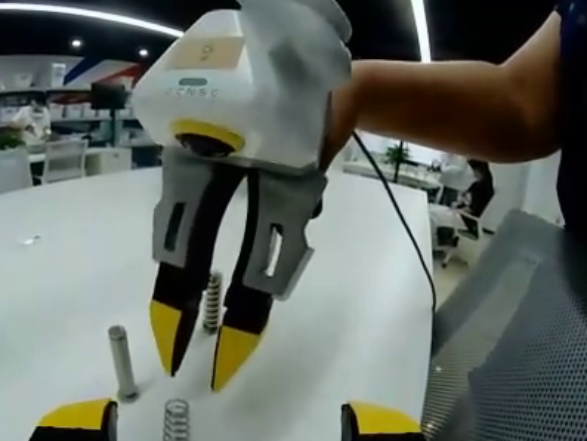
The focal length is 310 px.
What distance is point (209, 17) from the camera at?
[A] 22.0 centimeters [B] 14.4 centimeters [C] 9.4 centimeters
[C]
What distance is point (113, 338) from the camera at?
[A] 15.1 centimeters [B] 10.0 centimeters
[A]
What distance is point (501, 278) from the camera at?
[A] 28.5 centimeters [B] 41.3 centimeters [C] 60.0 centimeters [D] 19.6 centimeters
[A]
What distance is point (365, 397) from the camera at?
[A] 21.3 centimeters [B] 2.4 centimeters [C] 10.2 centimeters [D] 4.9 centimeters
[A]
